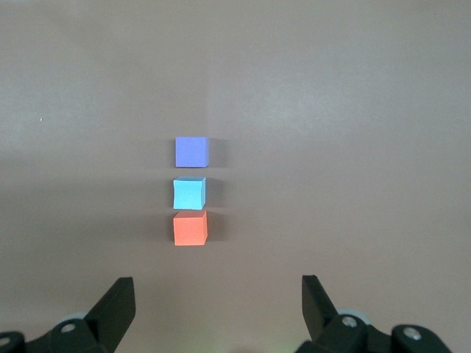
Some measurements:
Given the gripper's current pointing direction, how far ahead of the fingertips is the sky-blue block seen at <188, 187>? Round it.

~42 cm

How far is the sky-blue block seen at <188, 187> laterally from where the fingertips are? Round it.

left by 8 cm

